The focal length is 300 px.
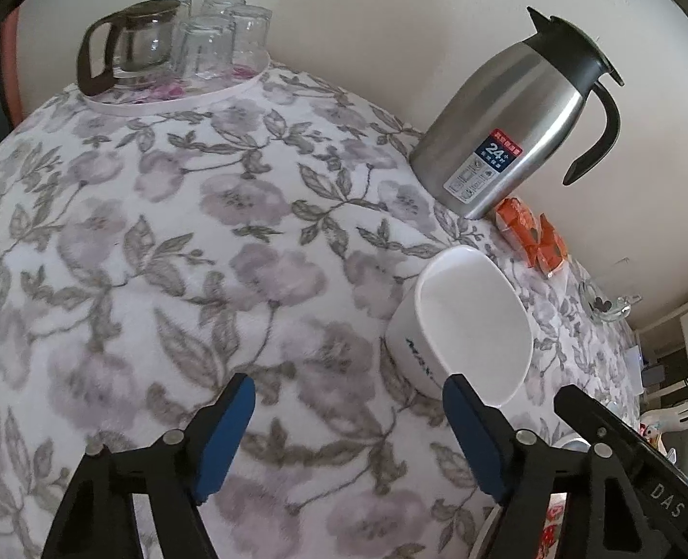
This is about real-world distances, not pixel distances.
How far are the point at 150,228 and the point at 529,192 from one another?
54.4 centimetres

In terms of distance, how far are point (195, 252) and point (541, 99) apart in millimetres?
330

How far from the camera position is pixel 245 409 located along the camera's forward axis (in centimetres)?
9.3

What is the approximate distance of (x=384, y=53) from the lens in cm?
33.5

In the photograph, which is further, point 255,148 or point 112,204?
point 255,148

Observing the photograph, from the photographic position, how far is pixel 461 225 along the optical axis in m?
0.320

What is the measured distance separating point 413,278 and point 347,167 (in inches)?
5.21

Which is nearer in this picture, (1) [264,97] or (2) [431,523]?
(2) [431,523]

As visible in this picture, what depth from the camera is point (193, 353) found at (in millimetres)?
161

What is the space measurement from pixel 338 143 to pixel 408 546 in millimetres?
381

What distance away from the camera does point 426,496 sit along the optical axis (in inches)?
6.68

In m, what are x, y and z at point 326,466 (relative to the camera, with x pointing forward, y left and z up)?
(0.160, 0.011, -0.117)

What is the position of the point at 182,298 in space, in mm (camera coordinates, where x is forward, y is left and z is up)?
(172, 105, -11)

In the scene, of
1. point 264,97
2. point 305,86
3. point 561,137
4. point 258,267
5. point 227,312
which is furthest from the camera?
point 305,86

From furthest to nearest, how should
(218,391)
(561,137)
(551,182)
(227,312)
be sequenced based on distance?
(551,182) → (561,137) → (227,312) → (218,391)

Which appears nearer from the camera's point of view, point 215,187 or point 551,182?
point 215,187

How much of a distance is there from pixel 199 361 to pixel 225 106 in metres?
0.272

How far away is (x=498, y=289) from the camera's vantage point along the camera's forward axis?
0.214 m

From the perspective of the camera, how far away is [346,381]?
7.49 inches

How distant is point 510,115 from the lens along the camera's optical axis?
220 mm

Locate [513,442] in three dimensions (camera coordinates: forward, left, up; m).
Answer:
(0.065, -0.048, -0.045)

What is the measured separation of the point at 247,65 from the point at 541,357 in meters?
0.506

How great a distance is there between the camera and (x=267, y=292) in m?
0.197
